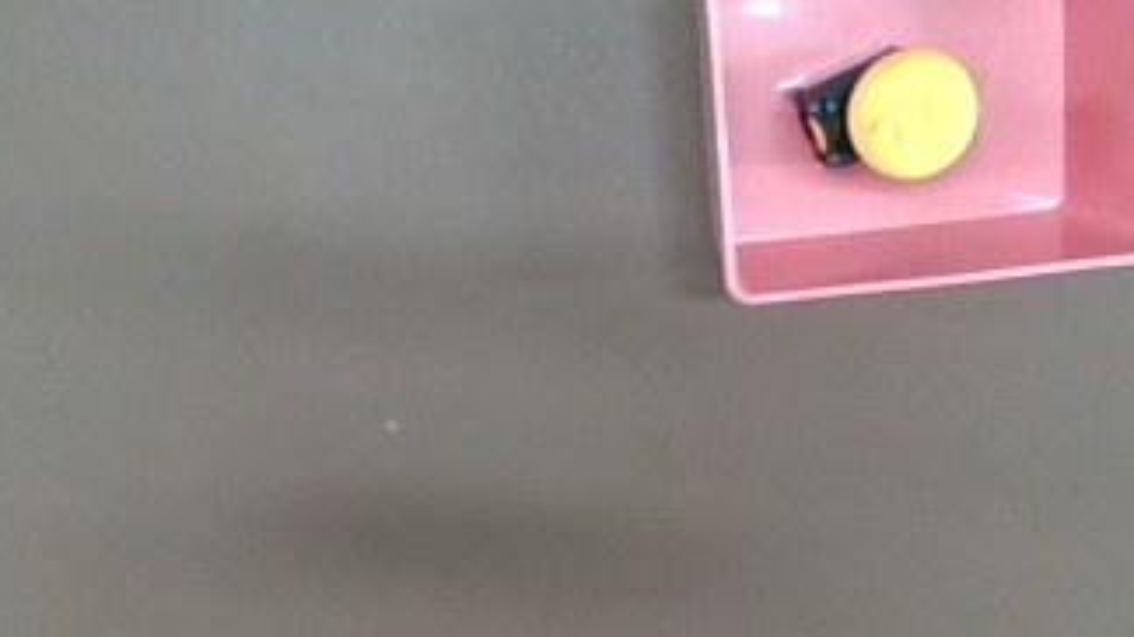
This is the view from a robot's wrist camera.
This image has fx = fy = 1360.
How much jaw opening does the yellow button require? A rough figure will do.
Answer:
4 centimetres
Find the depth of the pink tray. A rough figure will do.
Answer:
47 centimetres
